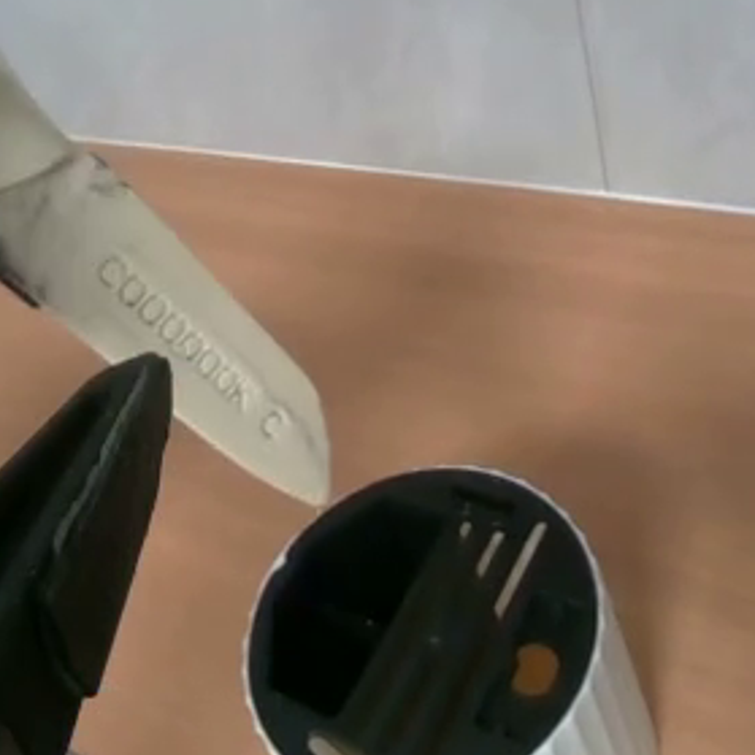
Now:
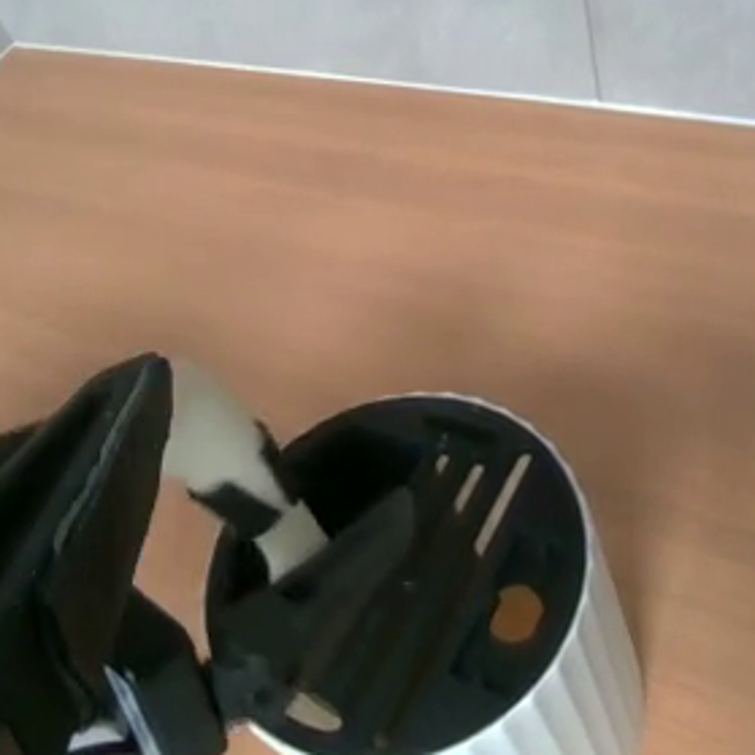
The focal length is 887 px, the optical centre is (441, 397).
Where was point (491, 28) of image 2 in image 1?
[505, 124]
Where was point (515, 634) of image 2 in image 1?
[534, 688]
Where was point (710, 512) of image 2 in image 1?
[718, 582]
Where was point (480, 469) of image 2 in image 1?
[500, 536]
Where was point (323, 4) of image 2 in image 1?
[348, 101]
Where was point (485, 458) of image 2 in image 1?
[505, 526]
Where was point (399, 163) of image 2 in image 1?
[419, 248]
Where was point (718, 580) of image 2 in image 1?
[727, 648]
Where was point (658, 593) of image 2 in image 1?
[669, 661]
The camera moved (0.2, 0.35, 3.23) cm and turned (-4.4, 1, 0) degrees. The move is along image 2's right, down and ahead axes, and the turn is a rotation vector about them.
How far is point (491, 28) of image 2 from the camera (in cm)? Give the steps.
In image 1: (505, 124)
Lens distortion: small
Without the rotation = (505, 124) rotated by (4.4, -1, 0) degrees = (491, 48)
Parallax in y = 48 − 28 = 20 px
Pixels from centre = 48 − 397 = -349 px
Depth = (focal length × move down − pixels from centre × move ahead) / parallax = (887 × 0.35 − (-349) × 3.23) / 20 = (310.45 − (-1127.27)) / 20 = 1437.72 / 20 = 71.9 cm
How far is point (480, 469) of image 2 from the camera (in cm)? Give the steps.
In image 1: (500, 536)
Lens distortion: small
Without the rotation = (500, 536) rotated by (4.4, -1, 0) degrees = (484, 467)
Parallax in x = 484 − 480 = 4 px, too small to triangulate
Depth ≈ 33.8 cm
